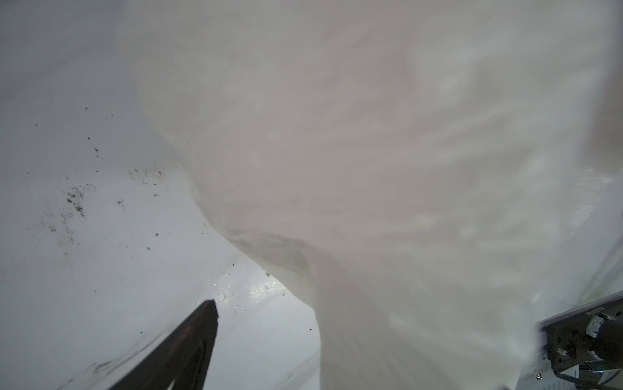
Input: Give me the range from the camera to point (121, 302). Report lengths in cm.
Output: 21.1 centimetres
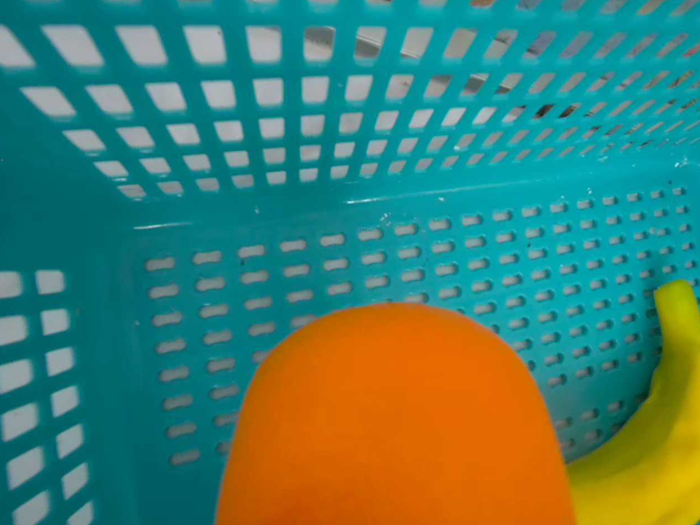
Input: Give me the range from the camera to point (490, 299). Report lengths in cm.
Output: 15.7 centimetres
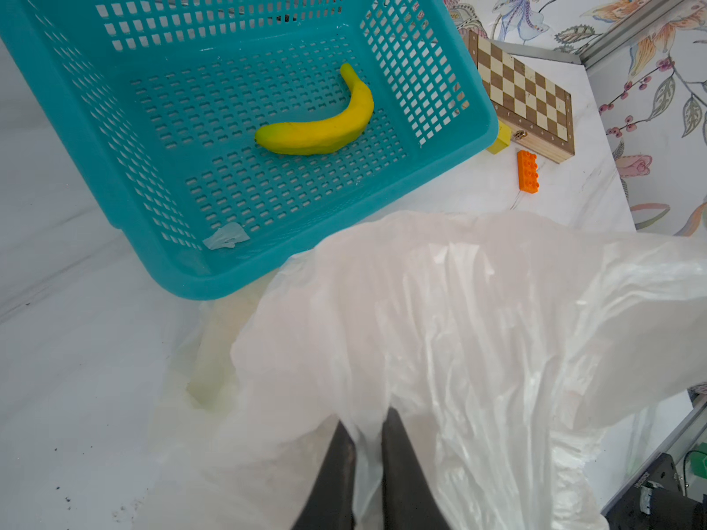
Input: Give me the range from the camera to point (694, 19). Report lengths in cm.
Output: 50.3 centimetres
